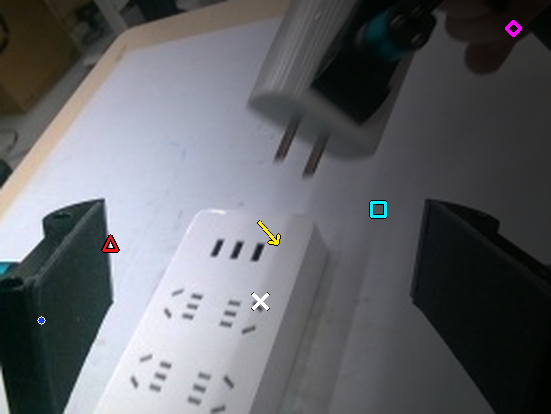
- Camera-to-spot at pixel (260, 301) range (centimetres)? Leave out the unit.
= 24.7
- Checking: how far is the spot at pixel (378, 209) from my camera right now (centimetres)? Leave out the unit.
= 30.7
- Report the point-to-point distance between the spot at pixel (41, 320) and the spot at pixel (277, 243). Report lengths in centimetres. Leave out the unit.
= 20.5
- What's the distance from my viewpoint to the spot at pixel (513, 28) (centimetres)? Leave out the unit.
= 22.1
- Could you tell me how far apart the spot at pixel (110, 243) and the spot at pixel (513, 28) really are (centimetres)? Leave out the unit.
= 30.1
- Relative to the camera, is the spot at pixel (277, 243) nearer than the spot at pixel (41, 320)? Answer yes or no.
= No
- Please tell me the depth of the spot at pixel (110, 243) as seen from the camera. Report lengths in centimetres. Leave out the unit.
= 36.8
